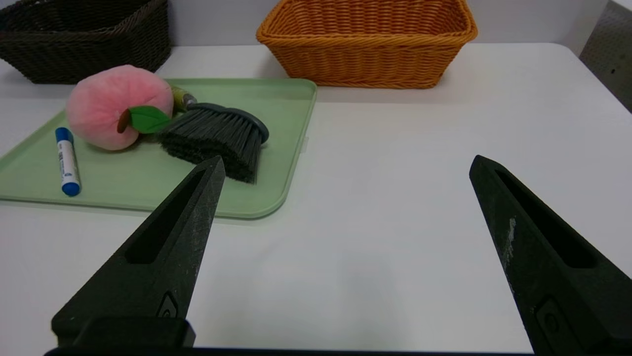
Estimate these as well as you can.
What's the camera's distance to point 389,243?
around 28.9 centimeters
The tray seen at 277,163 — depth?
around 37.3 centimeters
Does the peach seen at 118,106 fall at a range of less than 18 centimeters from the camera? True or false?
false
